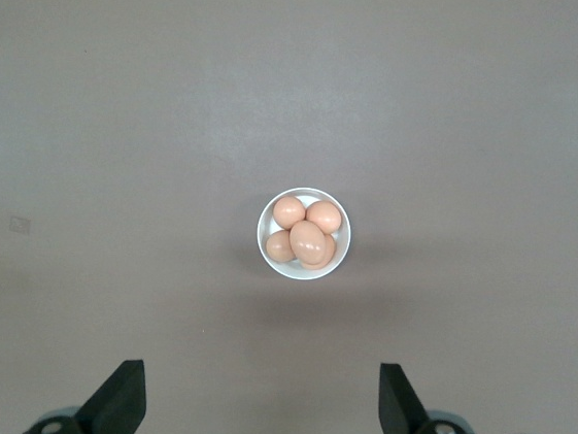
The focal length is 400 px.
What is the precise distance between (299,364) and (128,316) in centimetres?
26.0

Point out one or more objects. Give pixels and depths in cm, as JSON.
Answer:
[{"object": "white bowl", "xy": [304, 272], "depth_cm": 52.3}]

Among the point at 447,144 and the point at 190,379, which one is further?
the point at 190,379

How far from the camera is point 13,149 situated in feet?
1.83

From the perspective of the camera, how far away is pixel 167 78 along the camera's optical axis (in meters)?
0.54

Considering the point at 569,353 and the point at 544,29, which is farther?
the point at 569,353

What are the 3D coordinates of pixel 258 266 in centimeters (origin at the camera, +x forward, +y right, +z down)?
(56.6, -4.4, 7.0)

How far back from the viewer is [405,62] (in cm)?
52.7

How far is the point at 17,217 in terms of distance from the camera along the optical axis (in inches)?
22.44

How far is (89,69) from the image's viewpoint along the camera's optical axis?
21.38 inches

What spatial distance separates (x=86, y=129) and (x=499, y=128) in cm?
56.3

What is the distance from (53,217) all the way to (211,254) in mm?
234

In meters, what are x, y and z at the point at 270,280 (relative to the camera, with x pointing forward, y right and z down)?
(0.567, -0.026, 0.091)

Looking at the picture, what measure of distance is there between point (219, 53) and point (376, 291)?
39.0 cm

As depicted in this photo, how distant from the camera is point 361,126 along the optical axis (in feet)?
1.77

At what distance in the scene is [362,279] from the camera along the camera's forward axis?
1.845 ft

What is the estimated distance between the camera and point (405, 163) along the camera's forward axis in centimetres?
54.2
